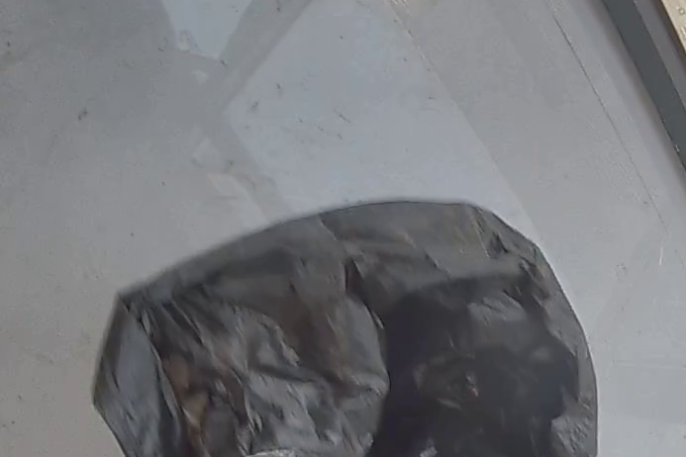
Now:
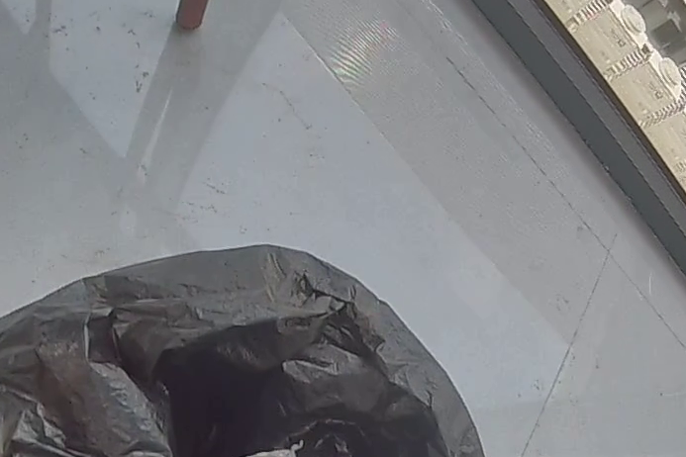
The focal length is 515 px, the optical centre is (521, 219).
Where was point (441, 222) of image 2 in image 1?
[526, 176]
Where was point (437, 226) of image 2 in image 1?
[522, 179]
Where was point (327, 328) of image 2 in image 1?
[505, 281]
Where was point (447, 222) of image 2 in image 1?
[532, 177]
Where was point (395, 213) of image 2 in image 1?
[489, 162]
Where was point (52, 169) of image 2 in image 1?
[187, 77]
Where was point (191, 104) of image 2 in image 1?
[322, 31]
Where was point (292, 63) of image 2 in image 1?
[415, 4]
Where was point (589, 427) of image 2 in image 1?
[620, 385]
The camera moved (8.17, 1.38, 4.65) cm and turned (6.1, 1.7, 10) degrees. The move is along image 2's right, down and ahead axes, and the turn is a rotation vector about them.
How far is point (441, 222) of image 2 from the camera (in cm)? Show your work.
Same point in image 1: (526, 176)
Lens distortion: small
Corrected for the turn = (526, 176) rotated by (-6.1, -1.7, -10) degrees = (508, 232)
Parallax in x = 508 - 441 = 67 px
Pixels from centre = 508 - 521 = -13 px
Depth = (focal length · move right - pixels from centre · move ahead) / parallax = (515 · 8.17 - (-13) · 4.65) / 67 = (4207.55 - (-60.45)) / 67 = 4268 / 67 = 63.7 cm
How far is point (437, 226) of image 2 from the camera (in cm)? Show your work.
Same point in image 1: (522, 179)
Lens distortion: small
Corrected for the turn = (522, 179) rotated by (-6.1, -1.7, -10) degrees = (505, 235)
Parallax in x = 505 - 437 = 68 px
Pixels from centre = 505 - 521 = -16 px
Depth = (focal length · move right - pixels from centre · move ahead) / parallax = (515 · 8.17 - (-16) · 4.65) / 68 = (4207.55 - (-74.4)) / 68 = 4281.95 / 68 = 63.0 cm
